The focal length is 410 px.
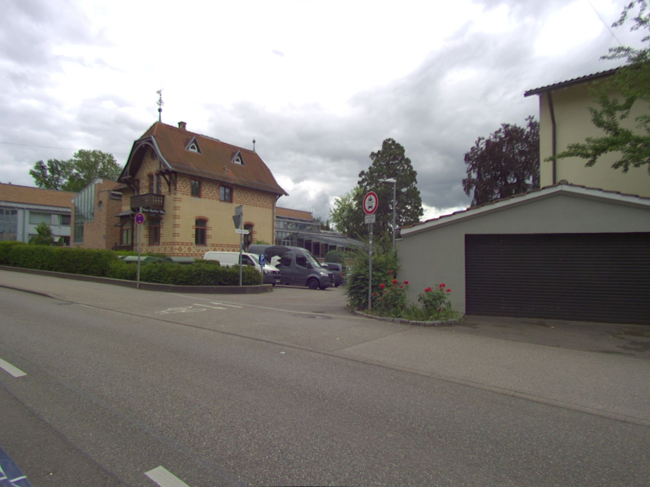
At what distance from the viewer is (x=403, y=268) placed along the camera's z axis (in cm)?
1088

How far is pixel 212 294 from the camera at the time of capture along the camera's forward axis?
1261 centimetres

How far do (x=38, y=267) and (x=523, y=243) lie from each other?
21883 millimetres

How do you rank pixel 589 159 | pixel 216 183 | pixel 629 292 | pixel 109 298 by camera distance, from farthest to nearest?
pixel 216 183 → pixel 589 159 → pixel 109 298 → pixel 629 292

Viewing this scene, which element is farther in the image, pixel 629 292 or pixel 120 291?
pixel 120 291

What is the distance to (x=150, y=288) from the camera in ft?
42.8

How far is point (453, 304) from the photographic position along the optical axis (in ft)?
33.1

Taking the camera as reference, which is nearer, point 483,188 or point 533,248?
point 533,248

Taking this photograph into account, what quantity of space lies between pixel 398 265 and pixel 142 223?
25.9m

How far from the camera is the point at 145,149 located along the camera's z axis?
31.2 meters

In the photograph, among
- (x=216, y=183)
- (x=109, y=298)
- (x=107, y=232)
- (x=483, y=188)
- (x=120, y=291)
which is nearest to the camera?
(x=109, y=298)

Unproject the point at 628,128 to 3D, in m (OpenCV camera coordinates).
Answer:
(11.27, -4.18, 15.60)

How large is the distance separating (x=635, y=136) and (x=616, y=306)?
21.0 feet

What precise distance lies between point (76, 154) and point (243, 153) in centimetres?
5589

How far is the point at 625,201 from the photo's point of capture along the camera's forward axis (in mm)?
9395

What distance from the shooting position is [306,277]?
24.7 m

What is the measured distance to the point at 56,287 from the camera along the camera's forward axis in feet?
41.3

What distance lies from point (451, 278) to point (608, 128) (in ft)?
35.0

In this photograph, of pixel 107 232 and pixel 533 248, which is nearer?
pixel 533 248

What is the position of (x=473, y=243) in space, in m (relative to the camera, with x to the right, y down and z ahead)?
(3.82, 0.01, 10.63)

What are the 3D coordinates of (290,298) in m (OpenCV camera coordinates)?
(-1.10, 1.67, 12.69)

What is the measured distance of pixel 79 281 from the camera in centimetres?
1419

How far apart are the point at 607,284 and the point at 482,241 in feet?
9.22
